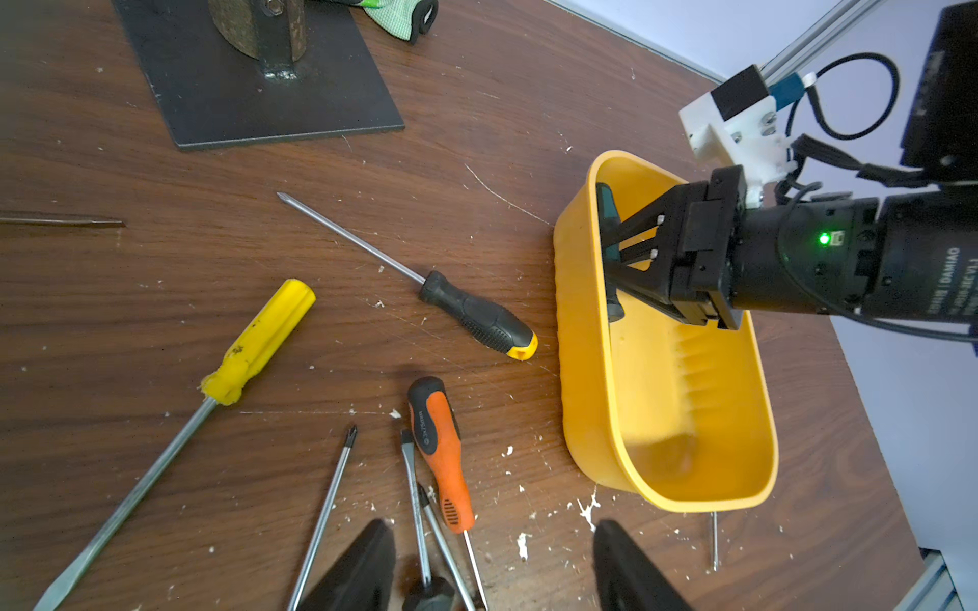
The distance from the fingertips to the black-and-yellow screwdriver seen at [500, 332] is 14.5 centimeters.
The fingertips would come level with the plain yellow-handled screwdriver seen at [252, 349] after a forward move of 8.8 centimeters.
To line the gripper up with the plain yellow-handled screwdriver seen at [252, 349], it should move 12.0 centimeters left and 0.2 centimeters up.
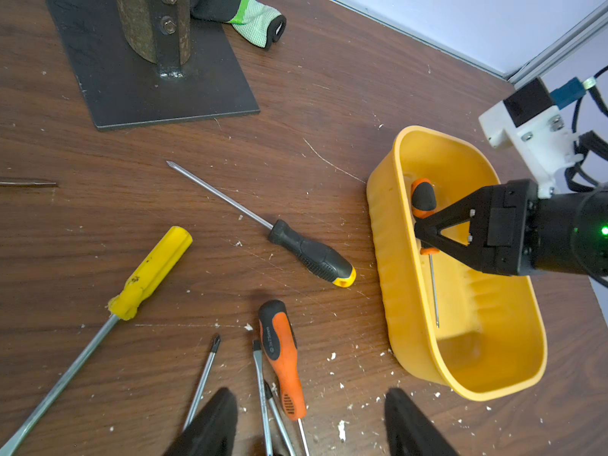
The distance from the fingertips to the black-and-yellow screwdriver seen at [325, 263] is 13.9 centimeters.
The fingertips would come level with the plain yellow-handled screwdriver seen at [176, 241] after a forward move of 10.7 centimeters.
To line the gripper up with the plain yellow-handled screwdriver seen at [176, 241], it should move 9.6 centimeters left and 0.6 centimeters up.
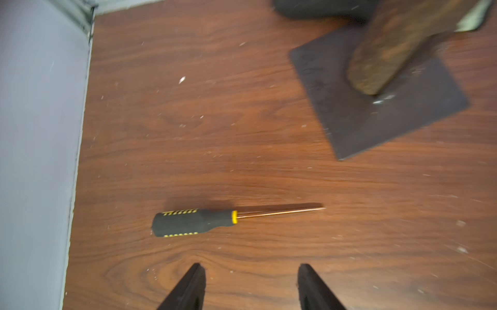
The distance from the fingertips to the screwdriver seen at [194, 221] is 10.9 centimeters.
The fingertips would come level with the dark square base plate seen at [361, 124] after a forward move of 13.6 centimeters.
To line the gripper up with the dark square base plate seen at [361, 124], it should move 12.8 centimeters right and 4.0 centimeters up.
